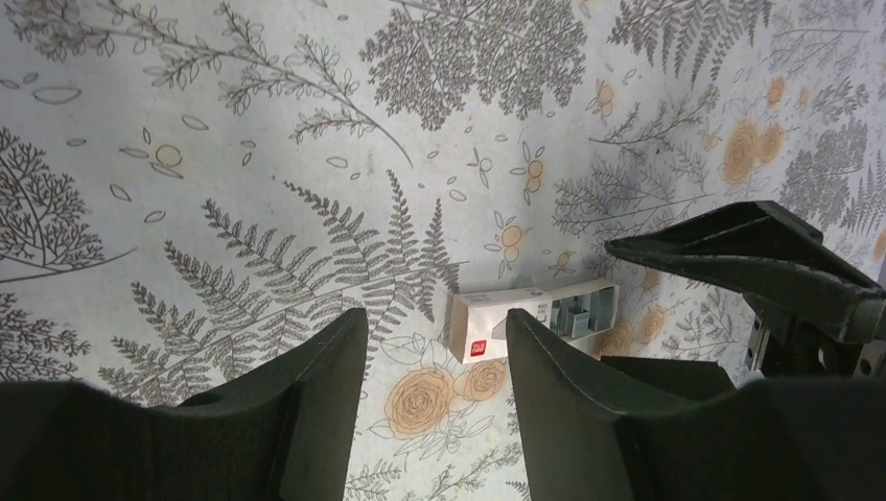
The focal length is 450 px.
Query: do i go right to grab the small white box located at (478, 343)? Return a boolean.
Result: True
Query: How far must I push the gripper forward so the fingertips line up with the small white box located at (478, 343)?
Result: 3 centimeters.
